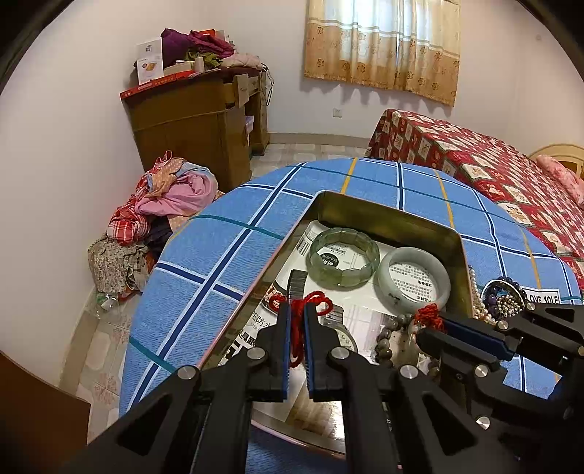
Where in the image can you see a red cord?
(297, 316)

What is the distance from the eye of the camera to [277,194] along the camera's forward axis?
0.892 ft

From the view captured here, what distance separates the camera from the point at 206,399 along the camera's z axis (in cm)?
6.0

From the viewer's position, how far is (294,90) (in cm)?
168.1

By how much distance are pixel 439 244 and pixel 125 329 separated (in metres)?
1.083

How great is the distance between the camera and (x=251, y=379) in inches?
2.66

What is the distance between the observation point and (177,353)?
0.437 ft

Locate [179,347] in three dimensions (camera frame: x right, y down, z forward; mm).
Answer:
(-83, 69, 136)

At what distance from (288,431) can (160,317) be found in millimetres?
128

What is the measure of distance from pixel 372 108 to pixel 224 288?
224.6 cm

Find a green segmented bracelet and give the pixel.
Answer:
[343,257]

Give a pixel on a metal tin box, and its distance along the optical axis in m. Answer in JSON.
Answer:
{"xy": [387, 213], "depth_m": 0.200}

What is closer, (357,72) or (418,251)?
(418,251)

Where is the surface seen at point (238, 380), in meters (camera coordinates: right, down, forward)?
(-0.018, 0.042, 0.063)

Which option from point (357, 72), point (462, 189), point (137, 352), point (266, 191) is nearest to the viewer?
point (137, 352)

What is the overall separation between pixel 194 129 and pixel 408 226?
1098 mm

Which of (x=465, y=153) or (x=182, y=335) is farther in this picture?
(x=465, y=153)

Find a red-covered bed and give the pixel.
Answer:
[493, 171]

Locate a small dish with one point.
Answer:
(506, 297)

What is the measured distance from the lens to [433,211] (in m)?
0.264

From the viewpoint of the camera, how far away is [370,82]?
1488mm

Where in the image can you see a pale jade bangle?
(414,279)

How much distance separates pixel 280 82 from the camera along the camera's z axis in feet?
5.299
